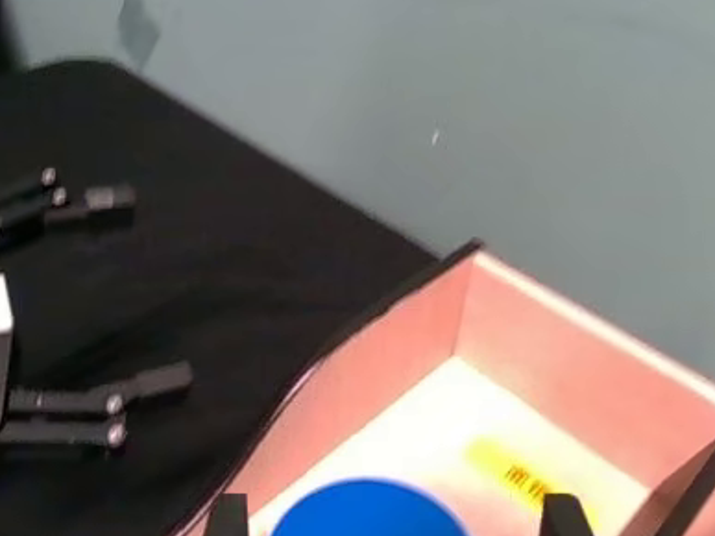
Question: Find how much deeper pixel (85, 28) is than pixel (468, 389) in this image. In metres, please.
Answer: Approximately 0.426 meters.

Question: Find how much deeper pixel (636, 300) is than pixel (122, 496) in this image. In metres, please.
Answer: Approximately 0.070 meters.

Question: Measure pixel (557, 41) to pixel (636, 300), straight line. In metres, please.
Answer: Looks like 0.148 meters.

